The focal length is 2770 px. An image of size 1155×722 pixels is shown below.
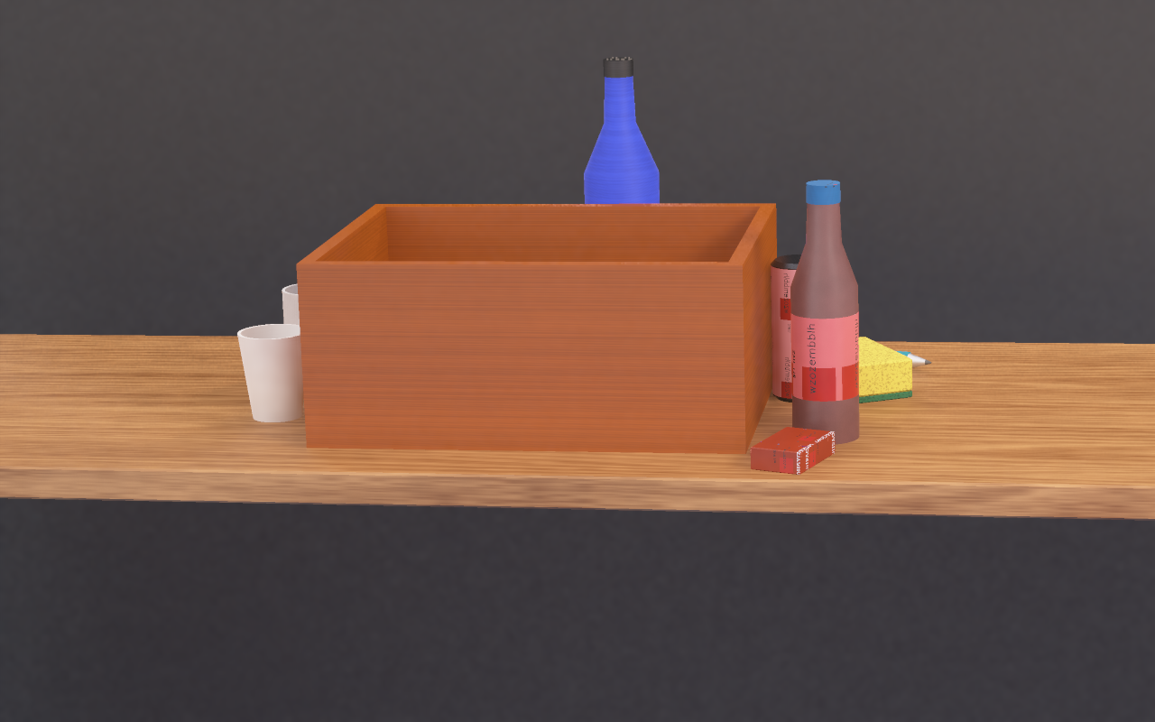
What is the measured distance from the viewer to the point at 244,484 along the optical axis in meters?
2.441

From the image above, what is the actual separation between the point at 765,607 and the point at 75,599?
83.9cm

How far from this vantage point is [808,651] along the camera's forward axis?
10.500 ft

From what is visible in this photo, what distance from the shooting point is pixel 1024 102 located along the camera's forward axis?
301.1 centimetres

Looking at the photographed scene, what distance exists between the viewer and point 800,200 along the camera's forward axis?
10.100 feet

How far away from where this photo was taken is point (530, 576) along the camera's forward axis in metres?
3.238

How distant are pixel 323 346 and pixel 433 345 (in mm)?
101

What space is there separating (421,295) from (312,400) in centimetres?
14.3

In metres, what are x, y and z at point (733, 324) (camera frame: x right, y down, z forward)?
(0.136, -0.032, 2.414)

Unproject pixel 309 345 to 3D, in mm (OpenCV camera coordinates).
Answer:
(-240, -14, 2484)

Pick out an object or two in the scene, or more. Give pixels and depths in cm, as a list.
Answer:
- box [792, 450]: 236.9 cm
- bottle [825, 323]: 243.5 cm

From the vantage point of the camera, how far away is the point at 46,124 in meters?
3.211

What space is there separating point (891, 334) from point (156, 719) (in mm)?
1017

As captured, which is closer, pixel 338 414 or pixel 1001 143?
pixel 338 414

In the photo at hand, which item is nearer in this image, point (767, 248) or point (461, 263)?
point (461, 263)

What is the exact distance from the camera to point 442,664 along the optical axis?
3.283 metres

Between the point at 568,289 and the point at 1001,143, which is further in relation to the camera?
the point at 1001,143

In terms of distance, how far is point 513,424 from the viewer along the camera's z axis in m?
2.469
